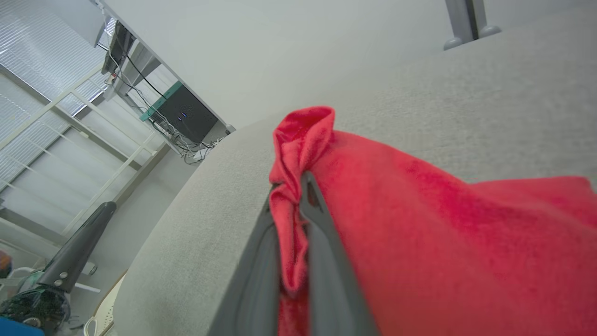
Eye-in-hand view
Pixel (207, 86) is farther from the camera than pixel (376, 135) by 74.5 centimetres.
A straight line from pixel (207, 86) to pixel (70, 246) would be 93.7 centimetres long.
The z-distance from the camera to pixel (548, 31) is 22.0 centimetres.
